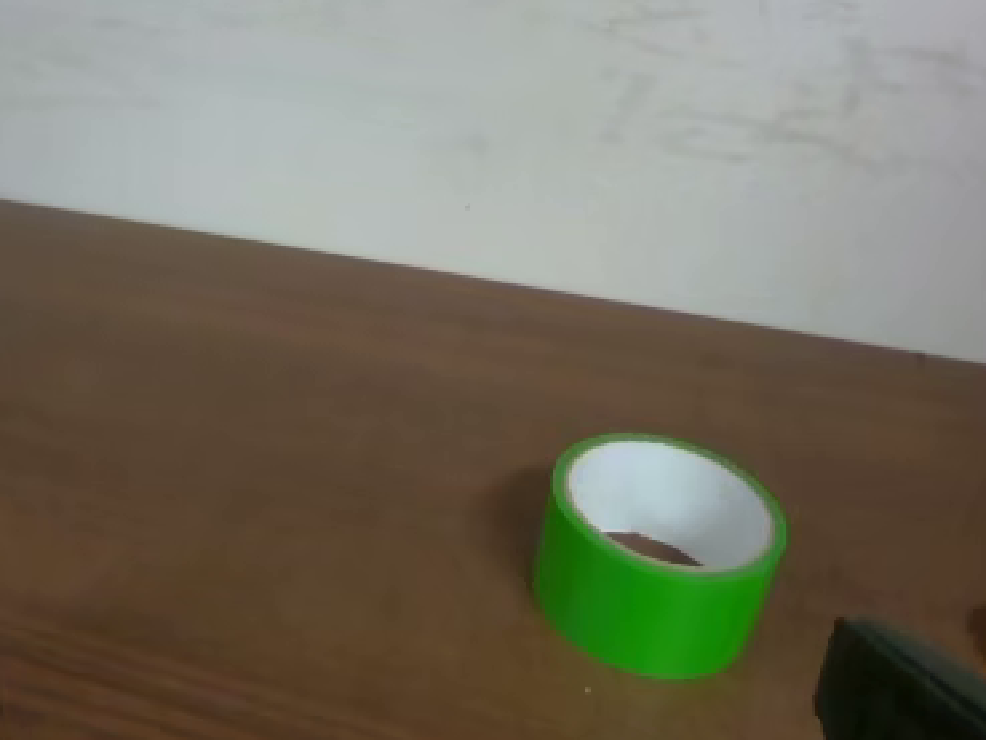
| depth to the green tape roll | 30.7 centimeters |
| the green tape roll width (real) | 8.2 centimeters |
